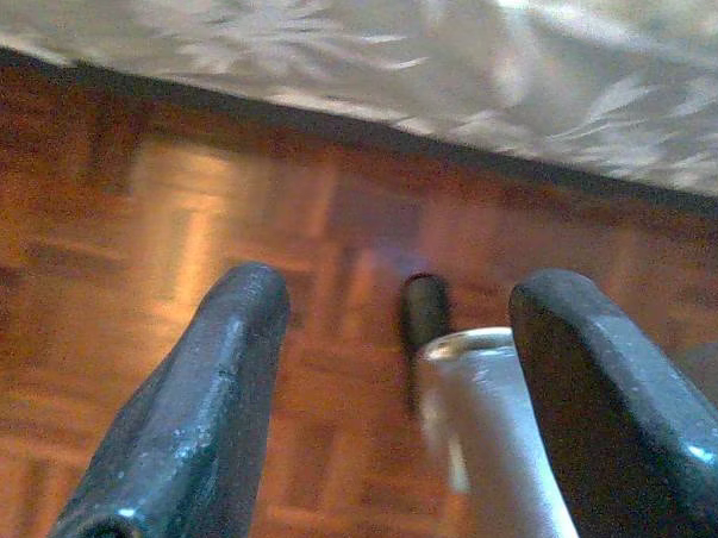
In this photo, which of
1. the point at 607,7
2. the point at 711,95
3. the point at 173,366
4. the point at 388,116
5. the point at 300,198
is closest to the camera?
the point at 173,366

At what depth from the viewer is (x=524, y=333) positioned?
0.098 m

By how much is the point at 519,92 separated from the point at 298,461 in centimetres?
57.8

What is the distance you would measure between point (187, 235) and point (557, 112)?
0.495 metres

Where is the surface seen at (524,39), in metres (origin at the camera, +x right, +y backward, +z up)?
(0.098, -0.280, 0.136)

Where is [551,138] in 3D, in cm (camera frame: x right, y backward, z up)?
(16.3, -40.0, 11.0)

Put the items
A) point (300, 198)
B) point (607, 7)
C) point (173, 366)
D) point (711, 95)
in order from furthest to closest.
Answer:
point (300, 198) > point (711, 95) > point (607, 7) > point (173, 366)

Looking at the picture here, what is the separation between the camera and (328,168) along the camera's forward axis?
66.3 cm

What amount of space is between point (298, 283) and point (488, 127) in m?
0.366

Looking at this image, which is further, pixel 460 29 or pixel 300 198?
pixel 300 198

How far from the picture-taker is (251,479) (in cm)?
7.3

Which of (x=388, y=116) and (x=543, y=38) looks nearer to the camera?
(x=543, y=38)

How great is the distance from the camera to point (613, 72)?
0.301m

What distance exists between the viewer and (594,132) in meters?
0.381

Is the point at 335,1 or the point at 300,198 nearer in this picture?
the point at 335,1

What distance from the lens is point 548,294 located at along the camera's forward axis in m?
0.087

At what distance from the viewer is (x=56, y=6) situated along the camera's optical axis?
0.322 m

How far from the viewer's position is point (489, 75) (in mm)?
315

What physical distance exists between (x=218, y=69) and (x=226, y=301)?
1.139ft

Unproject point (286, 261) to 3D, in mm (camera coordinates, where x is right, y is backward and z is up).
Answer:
(-101, -670, 11)

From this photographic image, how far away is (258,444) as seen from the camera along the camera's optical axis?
7.8 centimetres

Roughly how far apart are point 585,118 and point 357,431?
51.0 cm

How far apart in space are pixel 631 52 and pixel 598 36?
0.027 m
